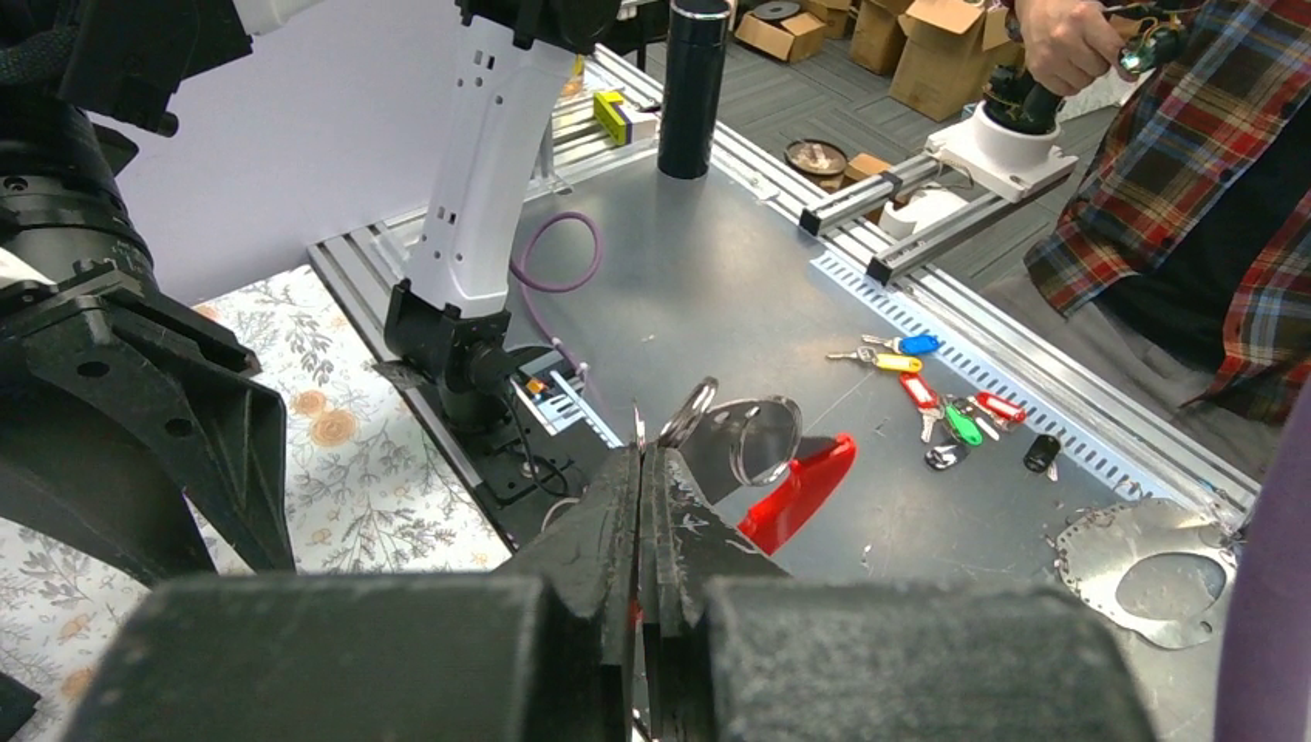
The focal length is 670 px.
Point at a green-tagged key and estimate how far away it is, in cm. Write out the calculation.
Position in the image: (967, 432)
Edge pixels: (944, 408), (980, 444)
Size in pixels = sqrt((980 - 944)^2 + (444 - 408)^2) = 51 px
True size: about 4.6 cm
Depth = focal length * true size / size in pixels = 670 * 4.6 / 51 = 60.4 cm
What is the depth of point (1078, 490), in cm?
60.5
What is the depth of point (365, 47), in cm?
65.2
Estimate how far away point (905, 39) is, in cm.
284.4
